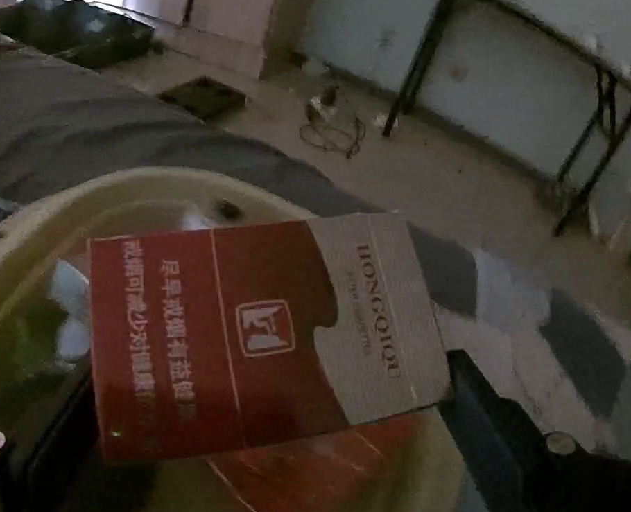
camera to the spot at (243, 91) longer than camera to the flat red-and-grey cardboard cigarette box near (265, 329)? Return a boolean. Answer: true
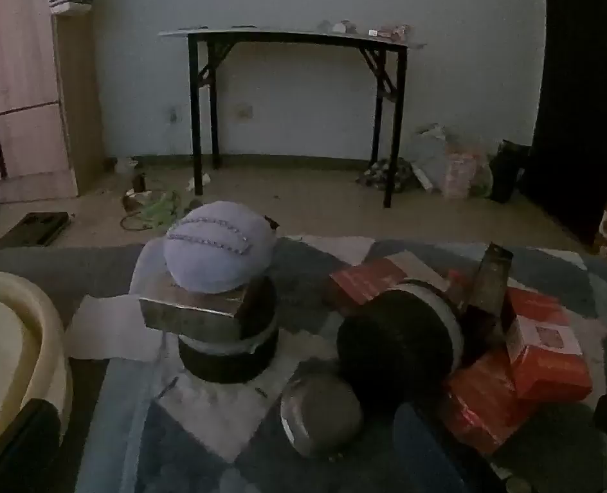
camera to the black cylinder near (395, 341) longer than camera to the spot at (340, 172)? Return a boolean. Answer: false
